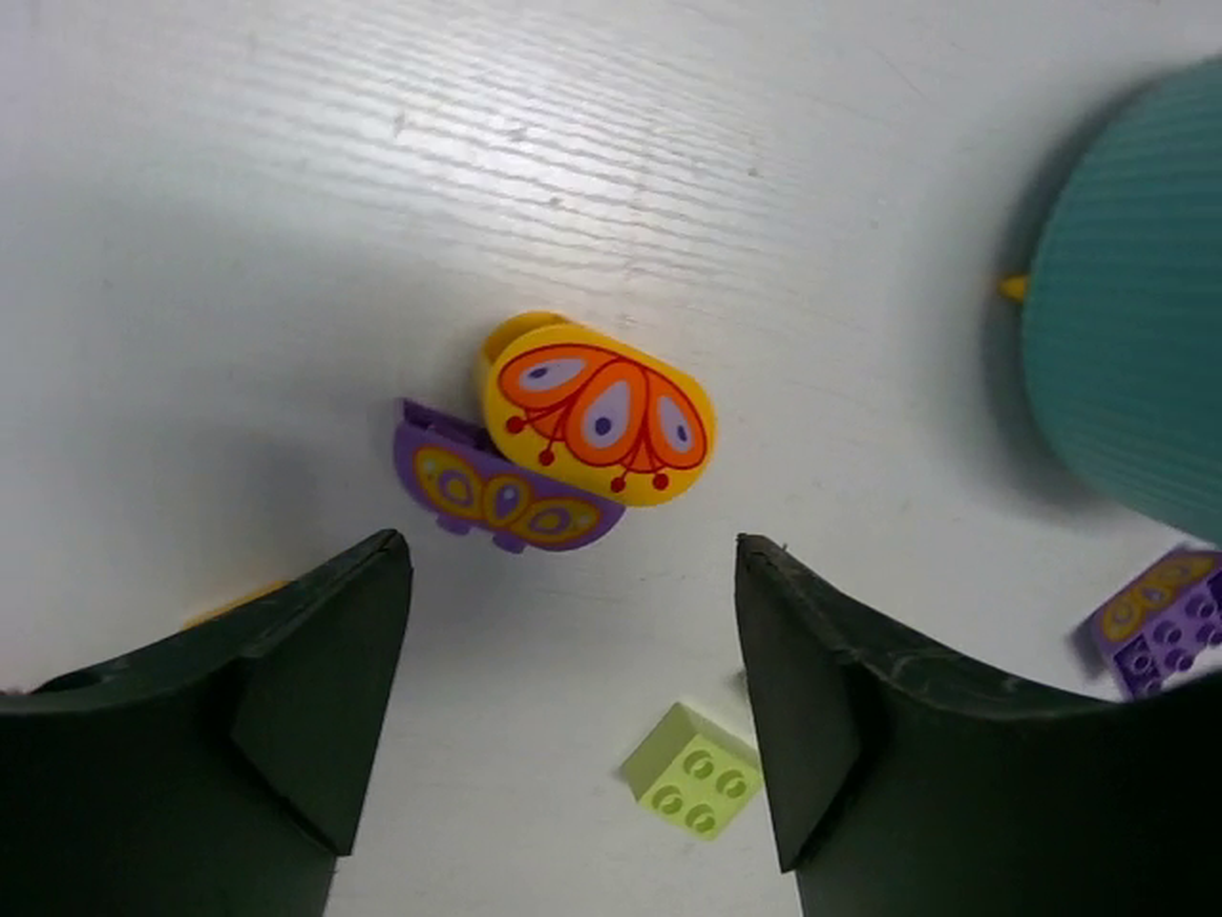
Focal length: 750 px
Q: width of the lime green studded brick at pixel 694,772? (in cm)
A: 4.0 cm
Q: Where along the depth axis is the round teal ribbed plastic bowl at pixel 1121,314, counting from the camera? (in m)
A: 0.190 m
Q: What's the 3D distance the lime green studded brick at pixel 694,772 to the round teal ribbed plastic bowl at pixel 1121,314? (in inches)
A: 7.2 in
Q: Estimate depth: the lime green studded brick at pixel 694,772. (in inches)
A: 9.8 in
